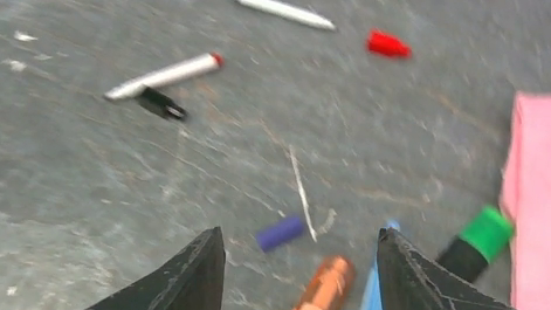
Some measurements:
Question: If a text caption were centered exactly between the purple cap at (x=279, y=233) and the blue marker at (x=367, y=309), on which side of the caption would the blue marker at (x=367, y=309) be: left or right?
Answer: right

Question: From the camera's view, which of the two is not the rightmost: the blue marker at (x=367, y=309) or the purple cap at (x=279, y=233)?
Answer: the purple cap

